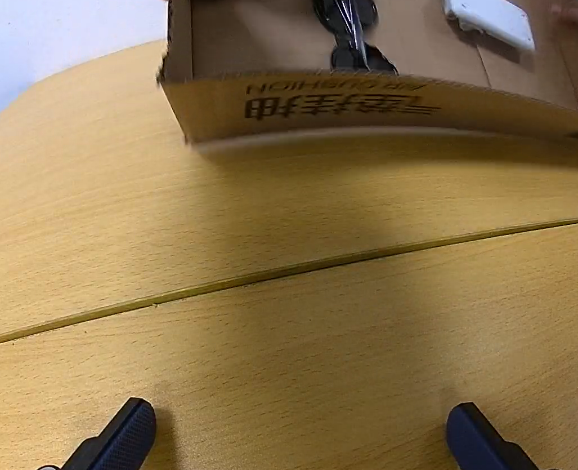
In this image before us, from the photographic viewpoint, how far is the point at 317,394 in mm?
93

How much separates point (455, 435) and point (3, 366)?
156 mm

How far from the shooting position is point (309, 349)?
0.322 feet

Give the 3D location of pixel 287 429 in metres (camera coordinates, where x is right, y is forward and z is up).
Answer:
(-0.001, 0.088, -0.055)

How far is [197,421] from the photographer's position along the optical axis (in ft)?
0.286

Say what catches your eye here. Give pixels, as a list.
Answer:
- cardboard box (382, 111)
- wooden table (297, 260)
- tangled black cable (347, 23)

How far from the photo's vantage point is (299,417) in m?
0.090

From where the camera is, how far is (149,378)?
0.297 ft

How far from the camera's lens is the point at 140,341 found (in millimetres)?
95

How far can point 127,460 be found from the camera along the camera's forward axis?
0.070 metres

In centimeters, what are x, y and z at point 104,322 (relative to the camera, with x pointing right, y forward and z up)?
(-5.8, 9.6, -2.5)

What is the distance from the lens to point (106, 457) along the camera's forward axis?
6.2 centimetres
